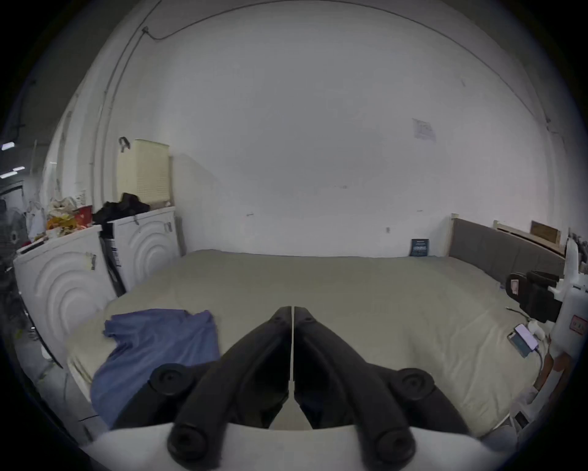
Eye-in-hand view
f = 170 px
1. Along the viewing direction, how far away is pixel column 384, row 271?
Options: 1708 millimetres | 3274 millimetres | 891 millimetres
891 millimetres
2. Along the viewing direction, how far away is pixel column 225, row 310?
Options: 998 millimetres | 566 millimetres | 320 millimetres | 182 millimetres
566 millimetres
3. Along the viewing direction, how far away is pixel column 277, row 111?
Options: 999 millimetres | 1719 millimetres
999 millimetres
